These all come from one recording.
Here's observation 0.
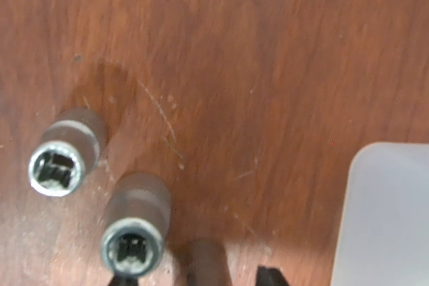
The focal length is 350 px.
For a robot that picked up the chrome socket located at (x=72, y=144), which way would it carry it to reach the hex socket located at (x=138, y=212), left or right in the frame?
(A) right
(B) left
(A) right
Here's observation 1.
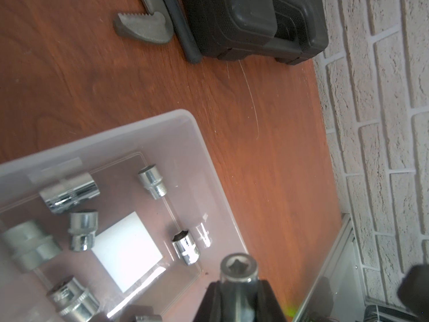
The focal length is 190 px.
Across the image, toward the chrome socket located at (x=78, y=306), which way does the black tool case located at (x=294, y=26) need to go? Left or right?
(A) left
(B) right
(A) left
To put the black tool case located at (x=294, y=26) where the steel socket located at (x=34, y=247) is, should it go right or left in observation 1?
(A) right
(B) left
(B) left
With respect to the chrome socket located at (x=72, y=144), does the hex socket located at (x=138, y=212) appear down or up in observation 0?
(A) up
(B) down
(B) down
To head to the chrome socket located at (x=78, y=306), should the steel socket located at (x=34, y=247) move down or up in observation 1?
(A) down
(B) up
(A) down
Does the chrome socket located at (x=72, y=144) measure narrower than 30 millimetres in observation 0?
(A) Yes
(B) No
(A) Yes
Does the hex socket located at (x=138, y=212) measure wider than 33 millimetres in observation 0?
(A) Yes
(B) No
(B) No
